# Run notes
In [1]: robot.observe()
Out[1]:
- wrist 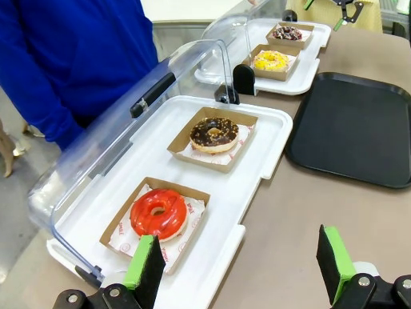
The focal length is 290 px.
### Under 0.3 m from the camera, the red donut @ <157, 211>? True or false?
false

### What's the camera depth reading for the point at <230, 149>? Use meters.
0.545 m

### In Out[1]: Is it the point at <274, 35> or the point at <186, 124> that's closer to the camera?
the point at <186, 124>

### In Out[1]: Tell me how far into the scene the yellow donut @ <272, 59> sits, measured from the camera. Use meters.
0.734 m

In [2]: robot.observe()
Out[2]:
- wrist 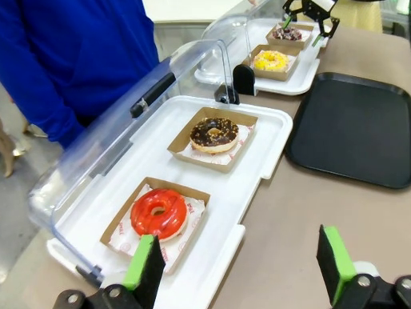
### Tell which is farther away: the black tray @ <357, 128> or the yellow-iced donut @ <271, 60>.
the yellow-iced donut

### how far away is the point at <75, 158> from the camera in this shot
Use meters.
0.327 m

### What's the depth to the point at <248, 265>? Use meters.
0.393 m

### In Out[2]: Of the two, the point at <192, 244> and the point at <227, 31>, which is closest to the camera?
the point at <192, 244>

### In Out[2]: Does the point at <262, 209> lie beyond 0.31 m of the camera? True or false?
true

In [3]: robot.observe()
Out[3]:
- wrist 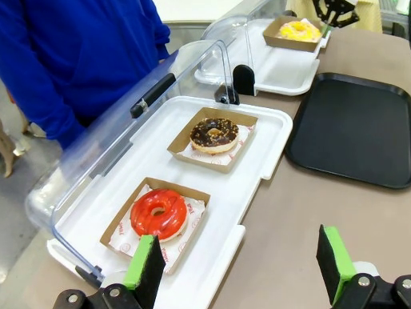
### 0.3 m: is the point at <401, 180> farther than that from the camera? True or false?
true

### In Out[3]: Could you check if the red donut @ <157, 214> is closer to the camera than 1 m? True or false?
true

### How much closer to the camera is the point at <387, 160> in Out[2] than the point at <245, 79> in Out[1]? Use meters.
0.189 m

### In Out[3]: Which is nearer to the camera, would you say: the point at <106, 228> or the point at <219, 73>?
the point at <106, 228>

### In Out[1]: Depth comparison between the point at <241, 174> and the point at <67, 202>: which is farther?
the point at <241, 174>

